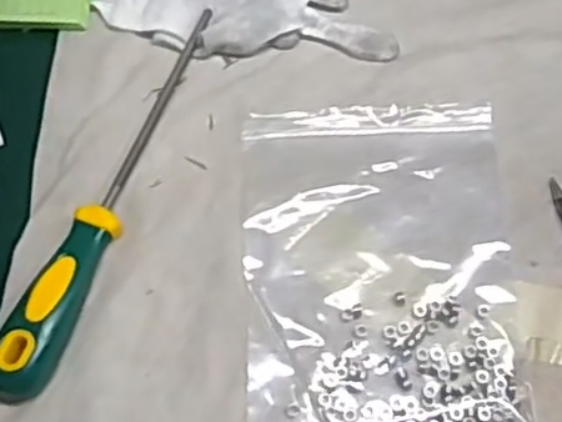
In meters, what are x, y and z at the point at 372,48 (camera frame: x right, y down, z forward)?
(0.057, -0.100, 0.502)

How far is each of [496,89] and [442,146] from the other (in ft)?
0.171

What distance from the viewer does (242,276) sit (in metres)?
0.446

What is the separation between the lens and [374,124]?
481mm

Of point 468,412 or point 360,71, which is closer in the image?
point 468,412

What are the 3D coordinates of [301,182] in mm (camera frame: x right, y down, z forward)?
(13, -16, 469)

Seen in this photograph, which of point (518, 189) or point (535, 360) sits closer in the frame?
point (535, 360)

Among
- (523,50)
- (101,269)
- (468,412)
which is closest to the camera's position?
(468,412)

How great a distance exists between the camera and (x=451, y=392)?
1.342ft

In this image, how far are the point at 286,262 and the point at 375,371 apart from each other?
79mm

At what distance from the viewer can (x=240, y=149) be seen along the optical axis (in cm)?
48.1

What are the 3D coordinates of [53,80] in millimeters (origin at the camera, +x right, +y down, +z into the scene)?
(-132, -76, 505)

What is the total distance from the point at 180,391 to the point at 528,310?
193mm

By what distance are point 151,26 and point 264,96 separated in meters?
0.081

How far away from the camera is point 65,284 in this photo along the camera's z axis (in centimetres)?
42.8

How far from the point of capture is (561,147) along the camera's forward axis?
18.41 inches

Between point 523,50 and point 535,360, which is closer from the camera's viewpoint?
point 535,360

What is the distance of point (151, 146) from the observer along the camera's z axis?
1.587ft

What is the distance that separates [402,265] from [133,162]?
0.165 m

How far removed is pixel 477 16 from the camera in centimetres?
50.7

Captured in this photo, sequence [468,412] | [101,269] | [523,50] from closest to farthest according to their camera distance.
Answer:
1. [468,412]
2. [101,269]
3. [523,50]

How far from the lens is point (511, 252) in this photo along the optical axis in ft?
1.455

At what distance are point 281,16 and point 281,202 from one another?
0.394 feet
